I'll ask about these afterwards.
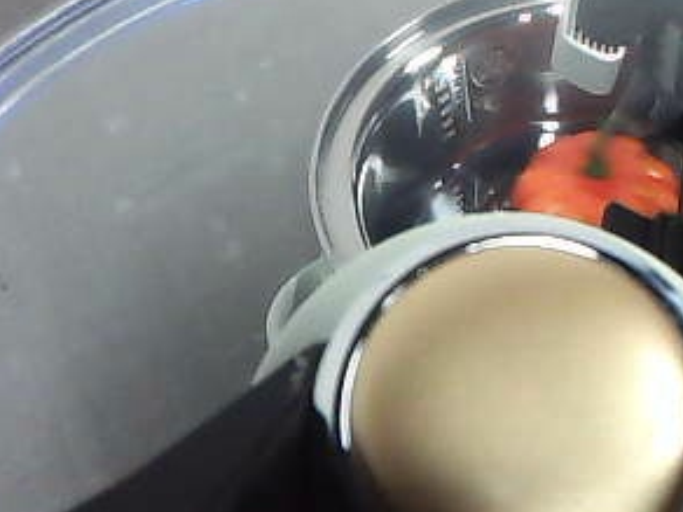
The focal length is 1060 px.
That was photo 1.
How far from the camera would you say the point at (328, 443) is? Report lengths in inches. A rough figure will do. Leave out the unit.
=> 5
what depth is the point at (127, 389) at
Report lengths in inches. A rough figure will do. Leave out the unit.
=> 22
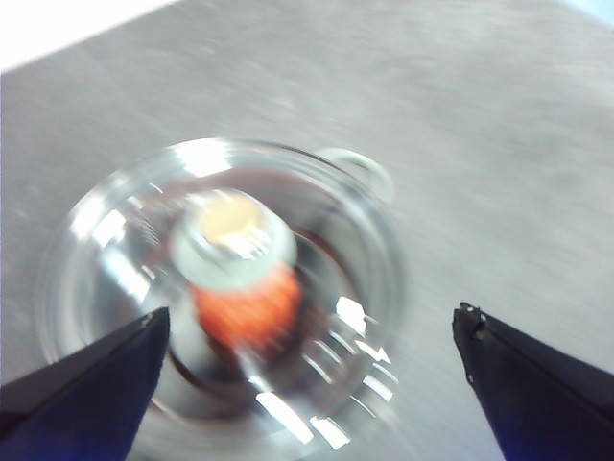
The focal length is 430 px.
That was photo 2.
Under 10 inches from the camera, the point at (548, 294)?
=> No
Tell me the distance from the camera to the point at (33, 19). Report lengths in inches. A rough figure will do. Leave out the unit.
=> 23
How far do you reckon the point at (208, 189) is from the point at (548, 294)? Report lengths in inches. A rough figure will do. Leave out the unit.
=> 14
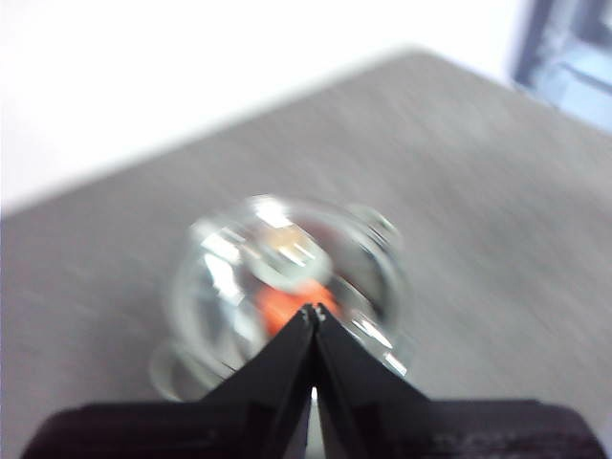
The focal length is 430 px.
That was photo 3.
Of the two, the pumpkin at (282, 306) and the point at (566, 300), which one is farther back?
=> point at (566, 300)
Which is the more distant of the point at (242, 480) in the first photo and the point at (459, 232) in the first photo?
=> point at (459, 232) in the first photo
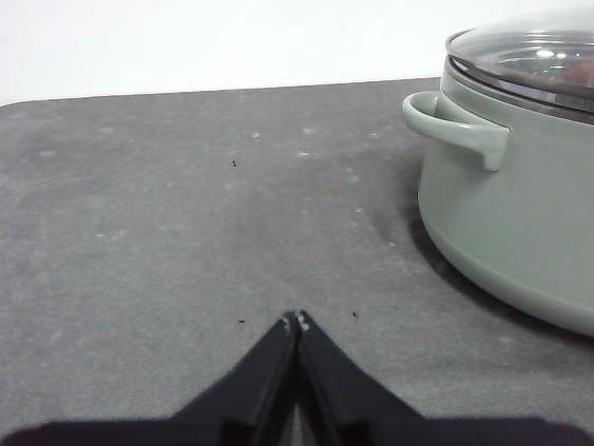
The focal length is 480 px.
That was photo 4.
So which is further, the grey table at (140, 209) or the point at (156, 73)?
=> point at (156, 73)
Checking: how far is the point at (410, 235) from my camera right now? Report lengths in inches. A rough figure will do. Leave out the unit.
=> 15
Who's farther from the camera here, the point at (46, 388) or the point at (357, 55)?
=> point at (357, 55)
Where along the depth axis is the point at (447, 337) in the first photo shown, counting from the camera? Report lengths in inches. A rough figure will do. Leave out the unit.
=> 4
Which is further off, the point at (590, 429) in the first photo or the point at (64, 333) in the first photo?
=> point at (64, 333) in the first photo
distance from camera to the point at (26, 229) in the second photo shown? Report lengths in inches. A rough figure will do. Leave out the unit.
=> 18
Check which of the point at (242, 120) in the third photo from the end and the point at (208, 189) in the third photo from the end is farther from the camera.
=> point at (242, 120) in the third photo from the end
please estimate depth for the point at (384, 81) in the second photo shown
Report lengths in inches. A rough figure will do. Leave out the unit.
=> 25
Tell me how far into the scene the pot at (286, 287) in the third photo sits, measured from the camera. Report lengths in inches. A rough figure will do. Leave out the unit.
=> 16
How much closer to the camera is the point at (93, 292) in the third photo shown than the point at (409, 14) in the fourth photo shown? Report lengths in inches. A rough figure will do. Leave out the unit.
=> 5
